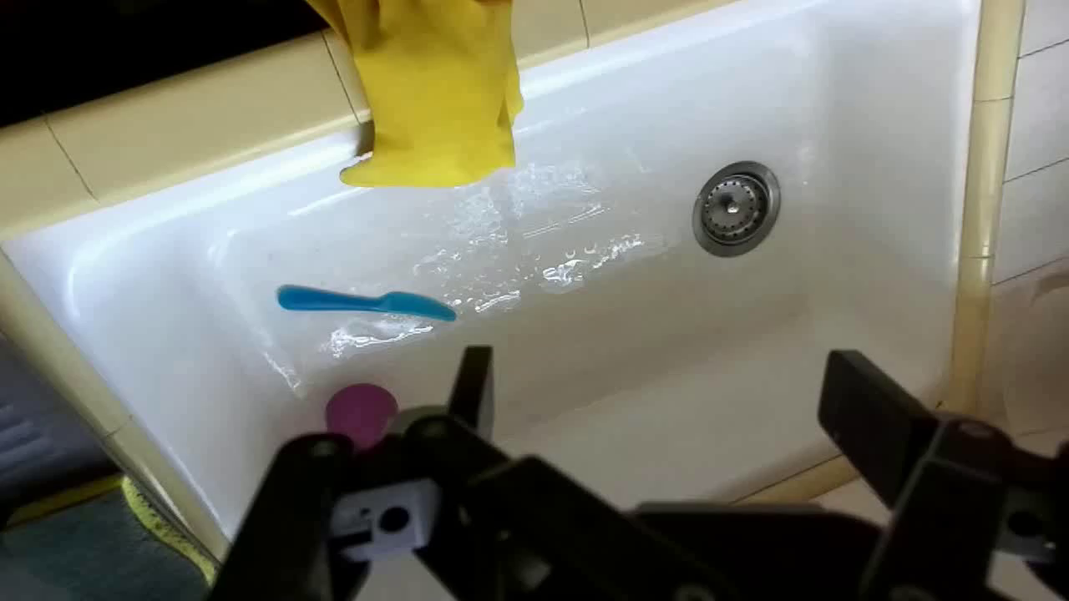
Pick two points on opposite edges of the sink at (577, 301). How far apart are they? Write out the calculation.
Actual size: about 72.3 cm
Edges: (155, 438), (963, 176)
Size in the image = sqrt((963 - 155)^2 + (438 - 176)^2) = 849 px
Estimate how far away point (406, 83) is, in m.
0.35
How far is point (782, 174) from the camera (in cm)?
69.0
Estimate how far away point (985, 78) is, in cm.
51.0
